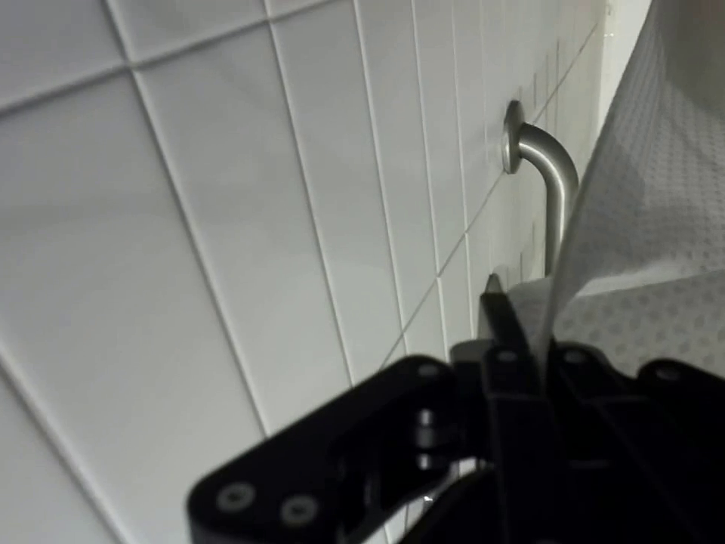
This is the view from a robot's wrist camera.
Query: From the camera, how far is the spot at (275, 222)? A rough figure will do. Tell me briefly.
Result: The spot at (275, 222) is at a depth of 28 centimetres.
Query: Which has the lower depth value, the spot at (621, 229) or the spot at (566, 119)? Use a full sentence.
Result: Looking at the spot at (621, 229) and the spot at (566, 119), the camera sits closer to the spot at (621, 229).
Query: In this image, which is closer: the spot at (0, 169) or the spot at (169, 451)? Use a full sentence.
Result: Of the spot at (0, 169) and the spot at (169, 451), the lower depth value goes to the spot at (0, 169).
Query: Camera-to-spot at (421, 241) range? A rough figure will do. Use a full sentence.
Result: From where the picture was taken, the spot at (421, 241) is about 45 centimetres away.
Query: How far away from the viewer does the spot at (377, 468) sit? A rough figure will do. Use a full sentence.
Result: The spot at (377, 468) has a depth from the camera of 10 centimetres.
Query: dist the spot at (0, 169) to the spot at (421, 241)? A rough figure will do. Use a full sentence.
Result: The spot at (421, 241) lies at a distance from the spot at (0, 169) of about 32 centimetres.
